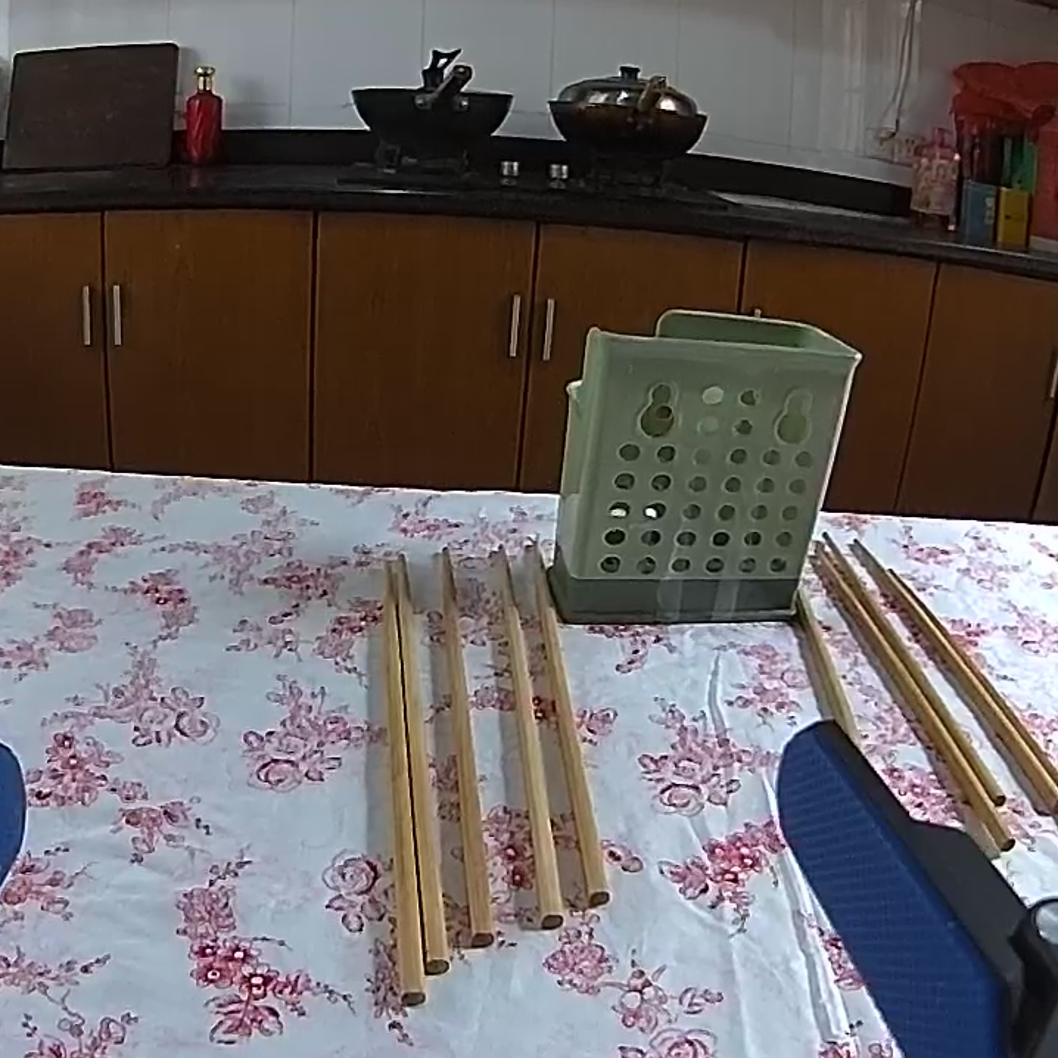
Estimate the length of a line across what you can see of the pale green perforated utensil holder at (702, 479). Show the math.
Actual span ≈ 15.4 cm
Opposite edges: (687, 621), (722, 314)
Span in the image = √((722 - 687)² + (621 - 314)²) = 309 px
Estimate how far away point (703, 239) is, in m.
1.474
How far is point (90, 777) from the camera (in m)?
0.299
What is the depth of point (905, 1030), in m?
0.069
